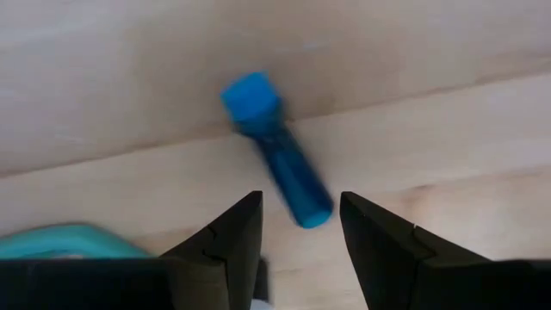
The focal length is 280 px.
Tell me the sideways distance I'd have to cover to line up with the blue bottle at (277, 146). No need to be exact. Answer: Left 1 centimeter.
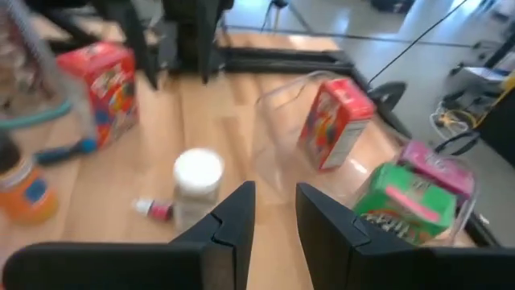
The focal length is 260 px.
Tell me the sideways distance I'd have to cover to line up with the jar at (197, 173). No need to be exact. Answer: Left 6 centimeters.
